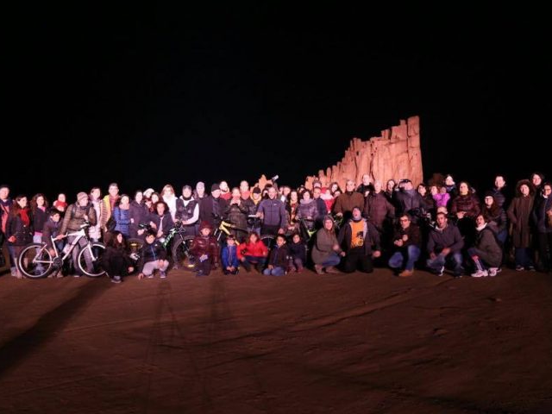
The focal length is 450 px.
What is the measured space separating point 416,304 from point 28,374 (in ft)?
16.9

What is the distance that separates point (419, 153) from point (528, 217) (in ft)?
31.7

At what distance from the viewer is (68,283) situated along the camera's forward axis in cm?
893

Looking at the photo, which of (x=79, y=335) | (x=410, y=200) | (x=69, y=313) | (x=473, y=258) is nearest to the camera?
(x=79, y=335)

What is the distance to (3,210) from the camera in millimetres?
9972

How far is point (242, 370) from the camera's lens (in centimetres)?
441

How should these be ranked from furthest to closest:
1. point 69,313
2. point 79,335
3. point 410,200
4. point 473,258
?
point 410,200 > point 473,258 > point 69,313 > point 79,335

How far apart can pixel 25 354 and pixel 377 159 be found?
17.3 metres

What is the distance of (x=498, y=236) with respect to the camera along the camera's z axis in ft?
30.3

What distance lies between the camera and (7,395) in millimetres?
3885

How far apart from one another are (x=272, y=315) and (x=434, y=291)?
296 cm

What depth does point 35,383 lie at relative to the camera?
4149 mm

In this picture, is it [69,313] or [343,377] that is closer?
[343,377]

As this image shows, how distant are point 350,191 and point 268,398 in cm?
803

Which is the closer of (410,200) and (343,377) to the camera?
(343,377)

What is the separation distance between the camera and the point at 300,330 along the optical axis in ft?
18.6

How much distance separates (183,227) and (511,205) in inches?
284

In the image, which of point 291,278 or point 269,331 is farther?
point 291,278

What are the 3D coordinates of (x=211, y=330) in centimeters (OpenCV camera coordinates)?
(-83, 159, 573)

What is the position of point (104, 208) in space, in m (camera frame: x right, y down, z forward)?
(-4.00, 0.03, 10.35)

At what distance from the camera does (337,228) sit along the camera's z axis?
11.1m

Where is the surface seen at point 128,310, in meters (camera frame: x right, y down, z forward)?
(-2.27, 1.59, 6.84)

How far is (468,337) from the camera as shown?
17.0 feet
